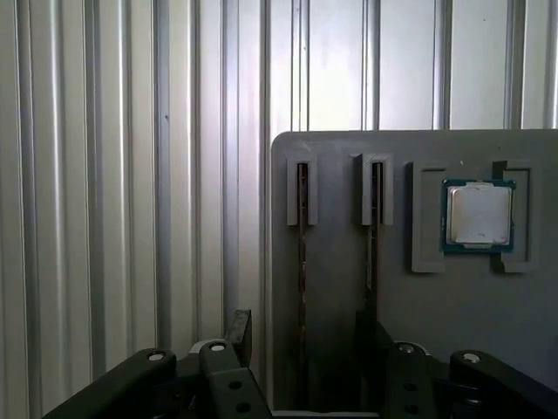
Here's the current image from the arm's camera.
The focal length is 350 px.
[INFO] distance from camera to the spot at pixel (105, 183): 20.0 centimeters
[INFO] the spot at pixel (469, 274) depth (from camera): 18.6 centimeters
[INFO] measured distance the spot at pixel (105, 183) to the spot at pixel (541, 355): 26.3 centimeters
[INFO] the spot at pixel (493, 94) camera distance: 18.8 centimeters
